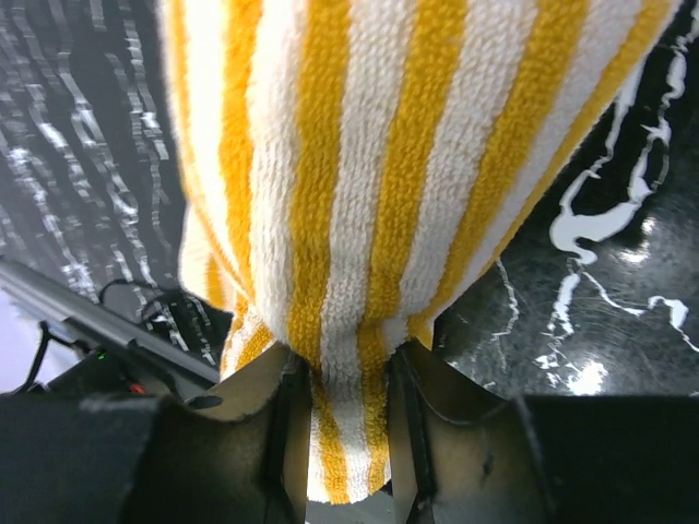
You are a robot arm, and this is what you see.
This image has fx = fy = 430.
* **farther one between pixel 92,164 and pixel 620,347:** pixel 92,164
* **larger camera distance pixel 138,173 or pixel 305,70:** pixel 138,173
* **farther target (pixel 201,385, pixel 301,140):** pixel 201,385
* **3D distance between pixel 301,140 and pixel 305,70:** 0.5 in
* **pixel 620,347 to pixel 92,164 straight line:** 12.8 in
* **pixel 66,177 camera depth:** 12.9 in
